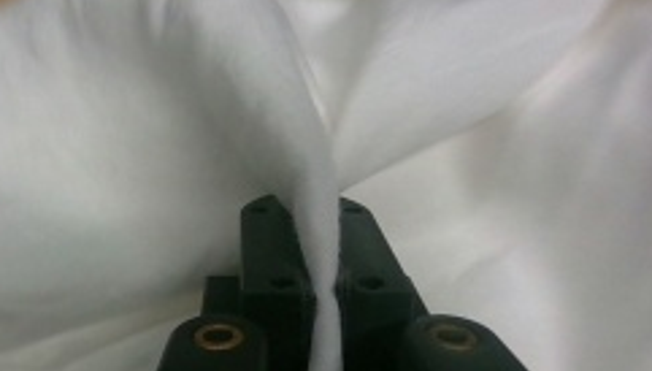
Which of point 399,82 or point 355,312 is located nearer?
point 355,312

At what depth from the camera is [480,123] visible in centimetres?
20.9

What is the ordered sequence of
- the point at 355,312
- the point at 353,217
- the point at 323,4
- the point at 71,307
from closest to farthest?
the point at 355,312 < the point at 353,217 < the point at 71,307 < the point at 323,4

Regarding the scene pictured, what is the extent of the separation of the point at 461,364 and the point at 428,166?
0.437 feet

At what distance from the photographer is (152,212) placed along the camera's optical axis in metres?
0.159

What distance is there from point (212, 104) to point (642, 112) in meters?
0.150

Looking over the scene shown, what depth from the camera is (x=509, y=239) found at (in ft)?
0.642

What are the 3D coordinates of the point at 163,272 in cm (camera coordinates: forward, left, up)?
(15.4, 4.4, -2.3)

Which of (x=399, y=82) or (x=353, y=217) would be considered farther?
(x=399, y=82)

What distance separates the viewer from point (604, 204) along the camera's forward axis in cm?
20.3

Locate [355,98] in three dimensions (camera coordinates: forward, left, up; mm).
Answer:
(180, -8, 26)

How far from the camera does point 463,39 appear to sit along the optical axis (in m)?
0.195

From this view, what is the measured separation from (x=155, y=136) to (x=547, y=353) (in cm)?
13.0

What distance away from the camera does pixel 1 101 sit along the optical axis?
0.162 metres

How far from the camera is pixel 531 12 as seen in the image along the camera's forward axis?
207 mm

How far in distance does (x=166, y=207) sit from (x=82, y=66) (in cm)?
4.9

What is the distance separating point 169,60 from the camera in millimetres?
161

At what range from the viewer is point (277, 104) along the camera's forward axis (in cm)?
13.5

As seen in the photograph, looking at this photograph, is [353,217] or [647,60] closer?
[353,217]

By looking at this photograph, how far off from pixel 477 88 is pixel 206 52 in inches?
3.53

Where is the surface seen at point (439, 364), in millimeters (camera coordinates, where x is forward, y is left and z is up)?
(71, -13, -21)

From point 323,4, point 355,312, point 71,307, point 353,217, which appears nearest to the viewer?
point 355,312

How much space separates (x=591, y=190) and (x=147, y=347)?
0.150 metres
